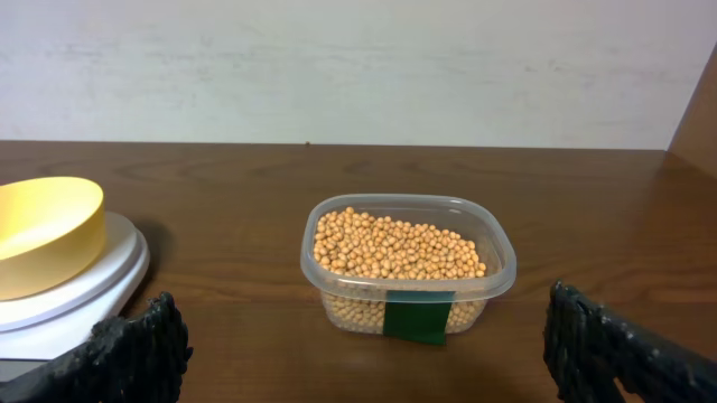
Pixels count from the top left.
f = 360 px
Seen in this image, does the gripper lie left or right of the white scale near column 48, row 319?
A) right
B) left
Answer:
A) right
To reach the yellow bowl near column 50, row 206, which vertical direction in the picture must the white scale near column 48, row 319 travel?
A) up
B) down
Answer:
A) up
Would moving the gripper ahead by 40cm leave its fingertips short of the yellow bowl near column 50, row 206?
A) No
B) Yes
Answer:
A) No
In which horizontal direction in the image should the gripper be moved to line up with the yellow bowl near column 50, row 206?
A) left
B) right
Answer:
A) left
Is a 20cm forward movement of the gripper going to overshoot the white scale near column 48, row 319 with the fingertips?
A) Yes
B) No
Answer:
A) Yes
